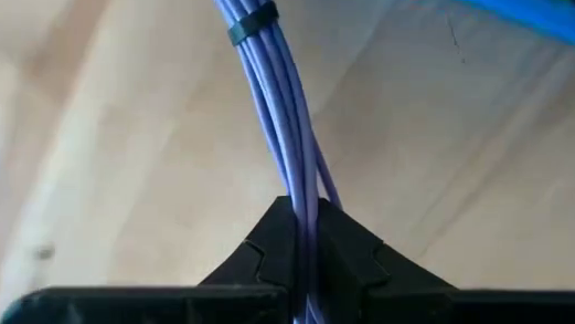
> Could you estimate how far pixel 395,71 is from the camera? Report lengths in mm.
The estimated depth of pixel 395,71 from the camera is 125 mm.
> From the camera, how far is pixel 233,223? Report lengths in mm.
The estimated depth of pixel 233,223 from the camera is 146 mm.
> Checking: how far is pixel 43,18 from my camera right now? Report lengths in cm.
From where the picture was taken, pixel 43,18 is about 12.9 cm away.
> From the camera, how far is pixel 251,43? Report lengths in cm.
Pixel 251,43 is at a depth of 8.4 cm.
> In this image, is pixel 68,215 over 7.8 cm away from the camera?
yes
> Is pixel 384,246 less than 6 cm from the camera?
no
